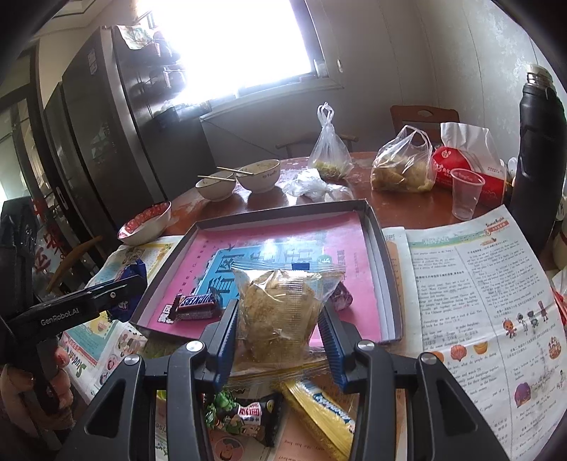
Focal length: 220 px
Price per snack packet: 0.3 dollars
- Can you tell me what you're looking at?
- I see my black gripper jaws in front of a clear bag of golden-brown food, with an open box, snack packets, bowls and tied plastic bags on a table by a window.
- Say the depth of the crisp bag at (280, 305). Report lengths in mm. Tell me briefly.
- Roughly 96 millimetres.
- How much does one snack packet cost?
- One snack packet costs 0.3 dollars.
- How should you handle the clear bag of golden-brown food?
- Gently, without crushing the contents.
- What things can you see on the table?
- Open box, plastic bags, packets, bowls, chopsticks, clear cup, black bottle.
